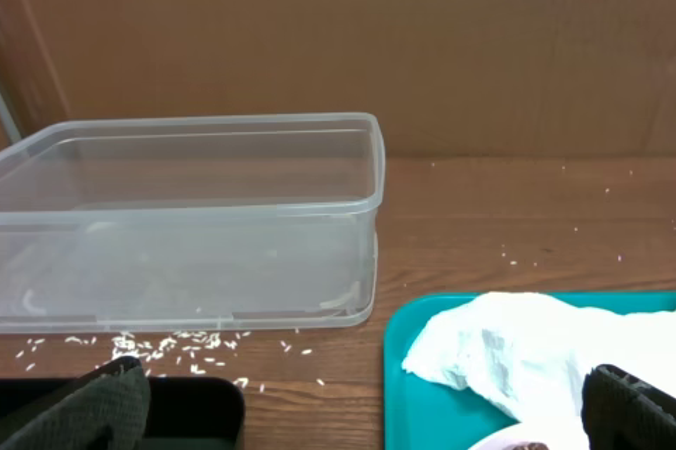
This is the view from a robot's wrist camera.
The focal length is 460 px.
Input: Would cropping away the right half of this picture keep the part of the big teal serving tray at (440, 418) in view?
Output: No
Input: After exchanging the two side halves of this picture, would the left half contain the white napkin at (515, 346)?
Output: Yes
